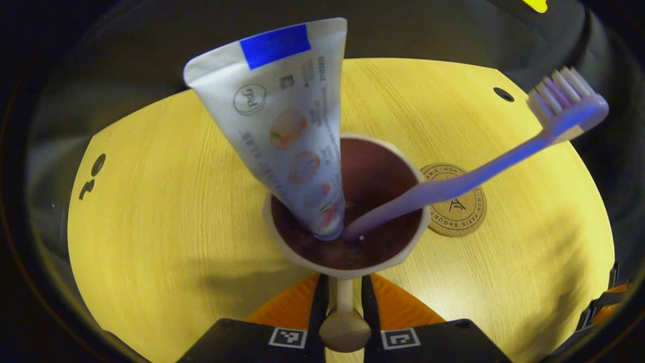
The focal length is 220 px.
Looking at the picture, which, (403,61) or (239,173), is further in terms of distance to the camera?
(403,61)

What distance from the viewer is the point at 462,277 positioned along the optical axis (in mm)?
156

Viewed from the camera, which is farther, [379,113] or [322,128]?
[379,113]

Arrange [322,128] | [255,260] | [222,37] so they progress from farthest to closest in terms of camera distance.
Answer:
[222,37] → [255,260] → [322,128]

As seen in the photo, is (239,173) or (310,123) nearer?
(310,123)

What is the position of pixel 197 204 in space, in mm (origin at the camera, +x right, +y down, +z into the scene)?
(-139, 28, 207)

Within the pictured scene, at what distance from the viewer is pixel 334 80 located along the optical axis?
6.4 centimetres

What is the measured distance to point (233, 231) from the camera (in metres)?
0.192

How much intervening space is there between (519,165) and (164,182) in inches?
19.45

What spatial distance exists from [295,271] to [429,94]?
13.22 inches

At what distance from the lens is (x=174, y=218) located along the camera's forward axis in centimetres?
19.9

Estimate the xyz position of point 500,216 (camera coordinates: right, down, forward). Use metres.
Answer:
(0.205, 0.048, 0.183)

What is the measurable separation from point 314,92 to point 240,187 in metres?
0.180

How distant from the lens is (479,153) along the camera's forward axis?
22.8 cm

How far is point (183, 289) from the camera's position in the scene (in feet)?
0.524

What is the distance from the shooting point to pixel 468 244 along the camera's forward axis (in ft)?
0.566

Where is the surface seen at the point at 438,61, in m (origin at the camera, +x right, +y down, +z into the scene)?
(0.239, -0.296, 0.341)

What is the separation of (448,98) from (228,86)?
0.355 meters

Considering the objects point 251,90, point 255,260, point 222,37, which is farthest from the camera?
point 222,37

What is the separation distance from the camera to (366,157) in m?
0.139

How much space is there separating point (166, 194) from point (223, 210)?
93 millimetres

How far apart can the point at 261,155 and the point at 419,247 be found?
0.568 feet

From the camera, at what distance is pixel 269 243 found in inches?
7.33
